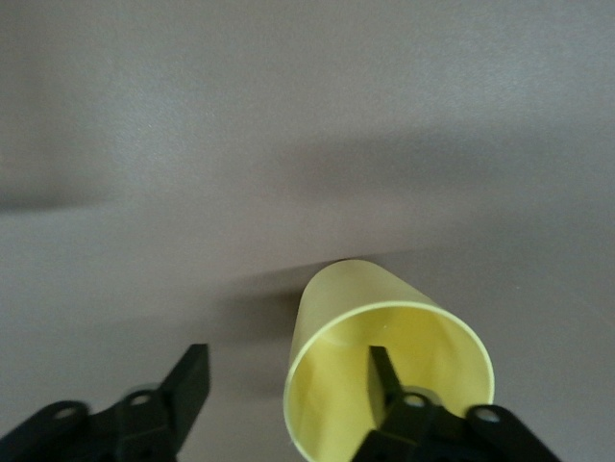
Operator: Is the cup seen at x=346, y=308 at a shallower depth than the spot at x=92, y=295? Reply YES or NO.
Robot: YES
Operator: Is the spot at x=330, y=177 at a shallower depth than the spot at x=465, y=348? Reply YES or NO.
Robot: NO
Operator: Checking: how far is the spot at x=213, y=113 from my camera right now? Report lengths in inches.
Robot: 7.2
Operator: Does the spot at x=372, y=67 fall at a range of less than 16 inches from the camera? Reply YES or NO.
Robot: YES
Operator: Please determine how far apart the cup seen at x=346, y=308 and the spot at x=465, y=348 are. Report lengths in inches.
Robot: 2.0
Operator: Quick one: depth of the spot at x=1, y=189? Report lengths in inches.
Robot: 7.2
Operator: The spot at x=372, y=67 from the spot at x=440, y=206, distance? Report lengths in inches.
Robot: 3.2
